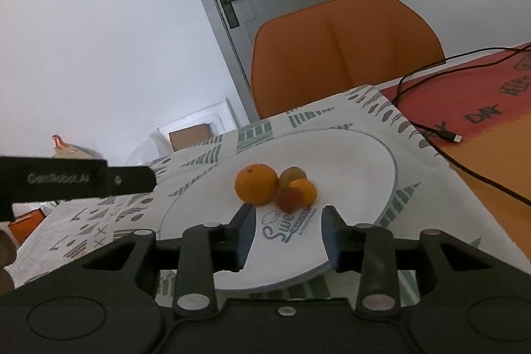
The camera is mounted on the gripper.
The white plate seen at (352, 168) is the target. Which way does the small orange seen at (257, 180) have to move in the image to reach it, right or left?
right
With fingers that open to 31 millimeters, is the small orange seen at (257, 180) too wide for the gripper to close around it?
yes
